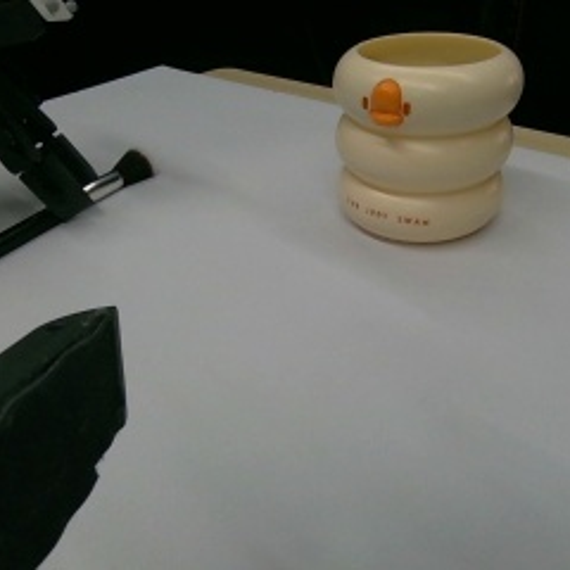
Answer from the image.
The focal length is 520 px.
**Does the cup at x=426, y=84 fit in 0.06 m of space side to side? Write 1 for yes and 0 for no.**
0

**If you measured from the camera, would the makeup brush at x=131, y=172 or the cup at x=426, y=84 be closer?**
The cup

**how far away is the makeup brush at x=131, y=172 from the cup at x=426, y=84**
242 mm

